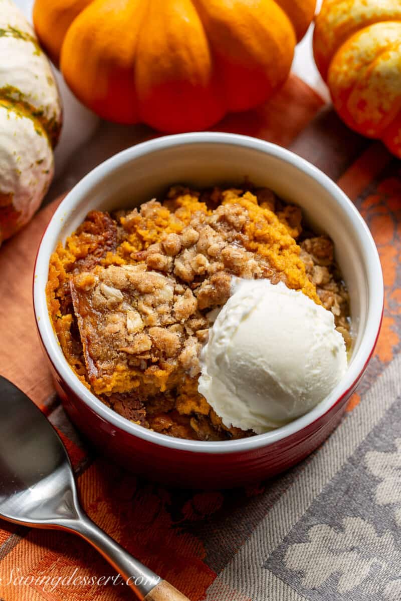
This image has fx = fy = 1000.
If you stretched a string from the red ramekin near [209, 171] straight to the rim of bowl near [201, 444], how long would it be?
A. 4.0 in
B. 6.0 in
C. 9.0 in
A. 4.0 in
If you stretched a string from the pumpkin crisp dessert near [177, 297] straight to the scoop of vanilla ice cream near [269, 355], how long would it be?
A. 6.8 in
B. 1.6 in
C. 3.3 in
B. 1.6 in
Width of the pumpkin crisp dessert greater than 7.7 in?
A. No
B. Yes
A. No
For a 2.1 in opening, is the red ramekin narrow enough?
A. No
B. Yes
A. No
Ignore everything else; how wide is the rim of bowl?
A. 4.1 in
B. 2.0 in
A. 4.1 in
Find the depth of the rim of bowl.
A. 11.2 in
B. 5.4 in
A. 11.2 in
